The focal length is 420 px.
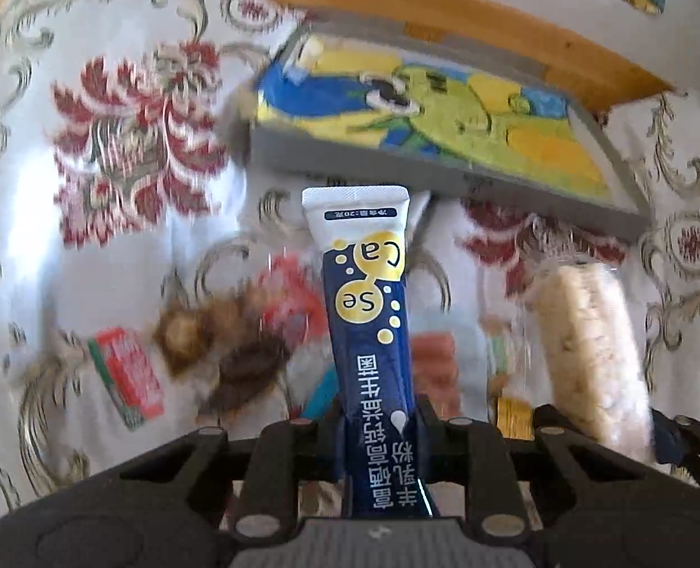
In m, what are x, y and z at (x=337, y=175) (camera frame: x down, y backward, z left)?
(-0.080, -0.303, 0.010)

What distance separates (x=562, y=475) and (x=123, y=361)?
230 mm

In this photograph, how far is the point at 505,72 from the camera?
0.449 m

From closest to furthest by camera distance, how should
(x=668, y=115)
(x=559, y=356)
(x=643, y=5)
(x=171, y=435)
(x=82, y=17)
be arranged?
(x=559, y=356) → (x=171, y=435) → (x=82, y=17) → (x=668, y=115) → (x=643, y=5)

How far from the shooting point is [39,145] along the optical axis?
212 mm

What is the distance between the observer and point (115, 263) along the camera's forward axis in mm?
238

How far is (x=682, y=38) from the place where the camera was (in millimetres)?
404

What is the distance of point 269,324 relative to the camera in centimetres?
23.6

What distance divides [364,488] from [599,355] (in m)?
0.106

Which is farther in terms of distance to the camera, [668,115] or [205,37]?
[668,115]

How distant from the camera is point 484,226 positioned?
1.000 ft

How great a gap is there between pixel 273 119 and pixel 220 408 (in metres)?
0.195

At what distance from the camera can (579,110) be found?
1.430 ft

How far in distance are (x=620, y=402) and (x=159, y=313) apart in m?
0.250

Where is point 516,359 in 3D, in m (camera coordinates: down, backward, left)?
(0.049, -0.255, -0.109)

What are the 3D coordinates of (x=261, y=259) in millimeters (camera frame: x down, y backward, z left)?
(-17, -290, 63)

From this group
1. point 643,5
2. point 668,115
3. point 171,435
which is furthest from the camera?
point 643,5

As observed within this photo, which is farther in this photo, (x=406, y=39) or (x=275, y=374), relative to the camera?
(x=406, y=39)

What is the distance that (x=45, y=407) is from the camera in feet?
0.560

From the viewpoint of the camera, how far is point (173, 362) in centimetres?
22.7

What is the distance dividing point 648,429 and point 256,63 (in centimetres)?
38.0

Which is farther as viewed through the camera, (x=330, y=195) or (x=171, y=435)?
(x=171, y=435)

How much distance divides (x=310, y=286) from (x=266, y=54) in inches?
9.15
